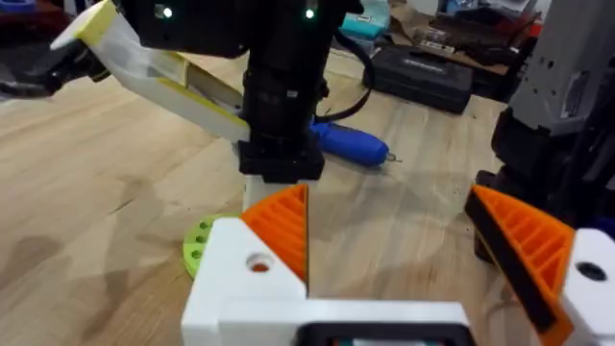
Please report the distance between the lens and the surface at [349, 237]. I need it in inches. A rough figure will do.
16 inches
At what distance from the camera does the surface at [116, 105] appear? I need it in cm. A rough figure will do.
58 centimetres
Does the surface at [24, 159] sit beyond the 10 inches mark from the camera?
yep
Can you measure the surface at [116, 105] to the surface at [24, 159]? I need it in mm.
180 millimetres
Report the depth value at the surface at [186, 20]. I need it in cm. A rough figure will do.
22 centimetres
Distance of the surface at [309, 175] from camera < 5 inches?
nope
